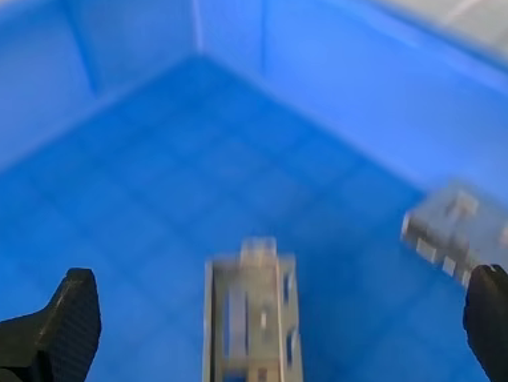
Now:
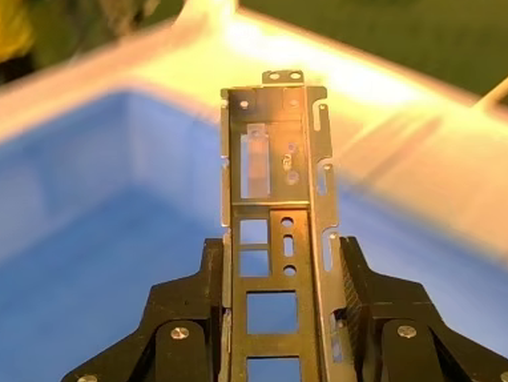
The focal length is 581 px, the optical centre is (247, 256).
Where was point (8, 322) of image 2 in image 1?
[43, 219]
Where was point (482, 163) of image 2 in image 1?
out of view
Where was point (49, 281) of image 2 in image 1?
[92, 170]
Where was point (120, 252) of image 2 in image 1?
[177, 135]
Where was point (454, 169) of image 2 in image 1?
out of view
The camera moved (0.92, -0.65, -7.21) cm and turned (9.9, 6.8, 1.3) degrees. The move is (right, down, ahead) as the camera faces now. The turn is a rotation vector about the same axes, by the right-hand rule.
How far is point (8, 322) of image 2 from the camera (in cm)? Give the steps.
Match in image 1: (43, 219)
Lens distortion: small
Corrected for the turn = (43, 219) rotated by (-9.9, -6.8, -1.3) degrees = (-39, 326)
Parallax in x = -39 - 8 = -47 px
Pixels from centre = -39 - 247 = -286 px
Depth = (focal length * move right - pixels from centre * move ahead) / parallax = (581 * 0.92 - (-286) * (-7.21)) / (-47) = (534.52 - 2062.06) / (-47) = -1527.54 / (-47) = 32.5 cm
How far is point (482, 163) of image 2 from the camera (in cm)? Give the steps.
Match in image 1: out of view, so can't triangulate
Estimated depth ~ 46.9 cm
